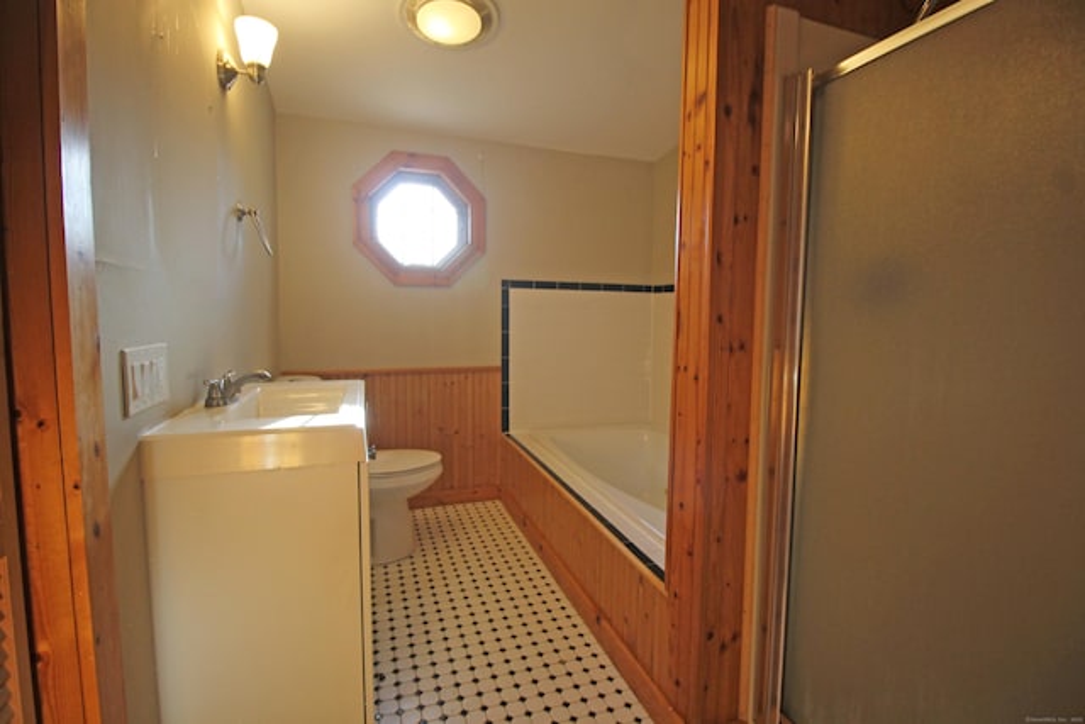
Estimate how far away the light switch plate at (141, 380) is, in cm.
93.1
